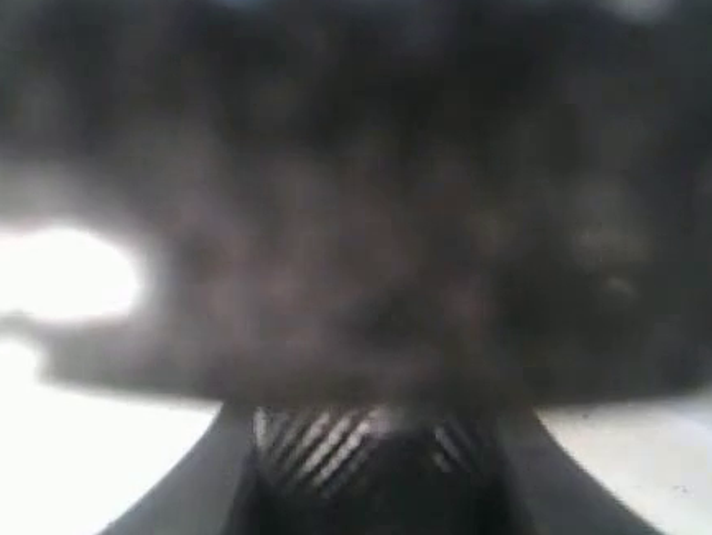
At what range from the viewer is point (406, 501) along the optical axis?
0.086 metres

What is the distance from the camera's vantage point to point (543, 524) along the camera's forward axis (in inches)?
2.95

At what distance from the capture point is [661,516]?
0.597ft

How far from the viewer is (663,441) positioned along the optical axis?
179 mm

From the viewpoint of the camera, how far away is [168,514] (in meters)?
0.078

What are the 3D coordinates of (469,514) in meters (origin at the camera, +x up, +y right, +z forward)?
(-0.025, 0.012, 0.086)

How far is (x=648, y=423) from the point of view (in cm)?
17.9

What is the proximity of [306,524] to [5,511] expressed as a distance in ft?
0.488

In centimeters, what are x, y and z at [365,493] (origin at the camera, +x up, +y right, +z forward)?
(-2.3, 0.1, 8.6)

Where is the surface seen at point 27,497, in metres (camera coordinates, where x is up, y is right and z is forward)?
(-0.056, -0.081, 0.207)

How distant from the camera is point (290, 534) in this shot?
0.288 ft

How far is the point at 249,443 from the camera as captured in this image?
9.0 centimetres

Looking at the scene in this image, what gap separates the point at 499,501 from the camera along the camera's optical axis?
84mm
